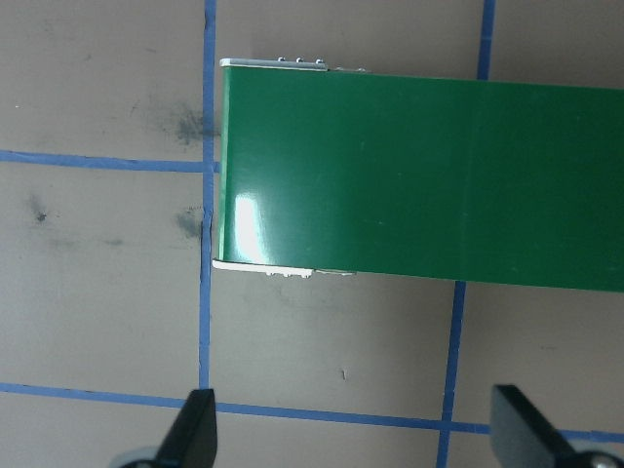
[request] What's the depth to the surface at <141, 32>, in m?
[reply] 0.405 metres from the camera.
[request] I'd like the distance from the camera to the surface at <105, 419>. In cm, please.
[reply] Roughly 46.1 centimetres.
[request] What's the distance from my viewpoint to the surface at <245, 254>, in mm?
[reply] About 353 millimetres from the camera.
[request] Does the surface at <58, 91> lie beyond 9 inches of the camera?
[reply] yes
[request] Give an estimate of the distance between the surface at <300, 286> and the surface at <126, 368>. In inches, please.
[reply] roughly 7.7 inches
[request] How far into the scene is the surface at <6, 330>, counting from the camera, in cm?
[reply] Looks like 45.4 centimetres.
